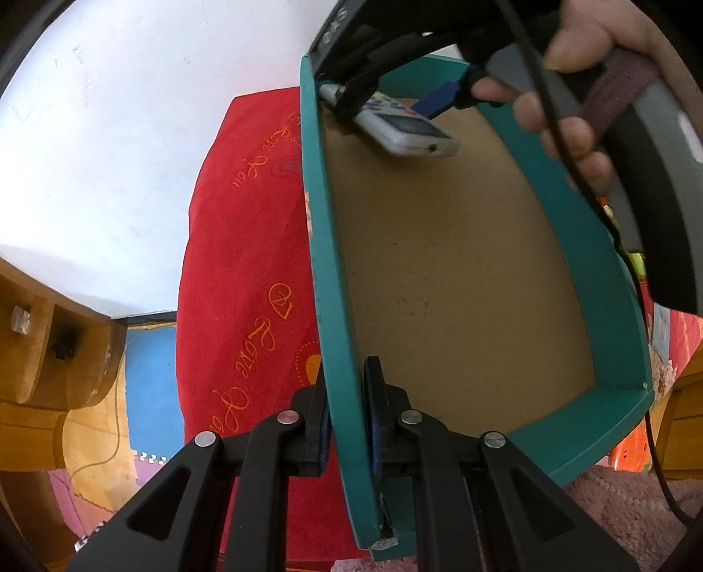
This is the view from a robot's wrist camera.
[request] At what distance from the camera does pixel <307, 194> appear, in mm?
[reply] About 105 mm
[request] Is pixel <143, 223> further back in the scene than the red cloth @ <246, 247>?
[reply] Yes
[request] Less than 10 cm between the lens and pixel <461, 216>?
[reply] No
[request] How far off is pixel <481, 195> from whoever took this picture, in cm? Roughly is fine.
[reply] About 17 cm
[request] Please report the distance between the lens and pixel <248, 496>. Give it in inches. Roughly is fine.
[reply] About 2 in
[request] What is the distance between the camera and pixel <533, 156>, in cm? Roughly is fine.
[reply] About 16 cm
